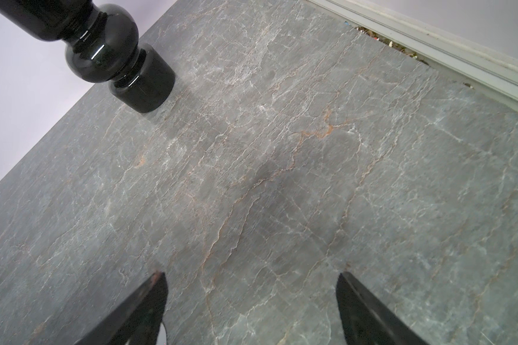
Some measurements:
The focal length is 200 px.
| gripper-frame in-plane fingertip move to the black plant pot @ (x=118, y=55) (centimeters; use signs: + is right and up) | -16.4, 9.8 |
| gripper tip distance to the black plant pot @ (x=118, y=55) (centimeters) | 28.7 |
